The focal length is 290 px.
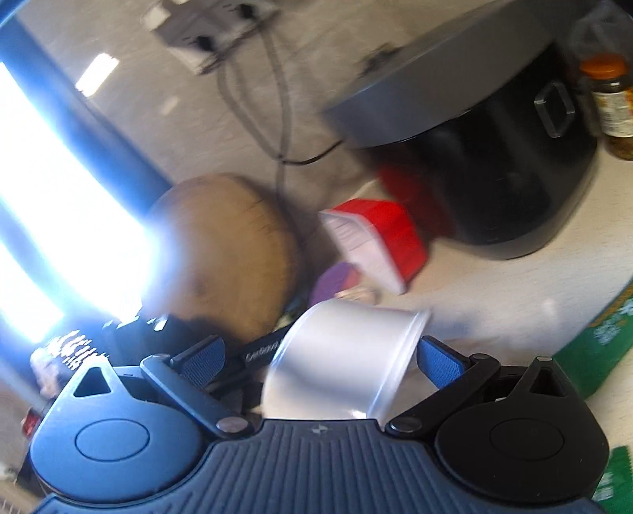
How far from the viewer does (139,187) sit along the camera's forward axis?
0.586 metres

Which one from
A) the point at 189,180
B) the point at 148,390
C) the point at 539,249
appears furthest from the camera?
the point at 189,180

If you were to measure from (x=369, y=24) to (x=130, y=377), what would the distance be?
636 millimetres

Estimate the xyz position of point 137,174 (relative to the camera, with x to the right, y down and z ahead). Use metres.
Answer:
(-0.418, -0.227, 0.572)

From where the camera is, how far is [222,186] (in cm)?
43.1

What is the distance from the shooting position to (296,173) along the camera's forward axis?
1.740ft

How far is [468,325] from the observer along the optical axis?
0.813 ft

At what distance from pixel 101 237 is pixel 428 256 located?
0.736 meters

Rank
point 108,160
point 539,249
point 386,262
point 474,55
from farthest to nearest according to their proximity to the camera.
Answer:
point 108,160 > point 386,262 > point 539,249 > point 474,55

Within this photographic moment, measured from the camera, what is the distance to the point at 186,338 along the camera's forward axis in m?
0.422

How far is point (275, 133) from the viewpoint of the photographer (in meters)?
0.498

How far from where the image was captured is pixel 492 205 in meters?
0.211

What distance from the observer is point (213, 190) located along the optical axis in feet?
1.435

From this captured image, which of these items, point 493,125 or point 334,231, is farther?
point 334,231

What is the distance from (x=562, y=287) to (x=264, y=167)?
1.623 feet

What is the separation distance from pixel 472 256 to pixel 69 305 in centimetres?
86.3

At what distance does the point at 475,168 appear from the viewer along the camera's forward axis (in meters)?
0.196

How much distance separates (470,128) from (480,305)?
16.0cm

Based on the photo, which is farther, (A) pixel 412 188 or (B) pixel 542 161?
(A) pixel 412 188

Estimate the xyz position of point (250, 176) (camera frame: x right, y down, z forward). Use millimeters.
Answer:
(-126, -177, 523)

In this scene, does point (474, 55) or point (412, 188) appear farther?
point (412, 188)

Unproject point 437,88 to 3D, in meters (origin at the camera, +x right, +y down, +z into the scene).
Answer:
(0.083, -0.128, 0.167)

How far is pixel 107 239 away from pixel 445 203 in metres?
0.743
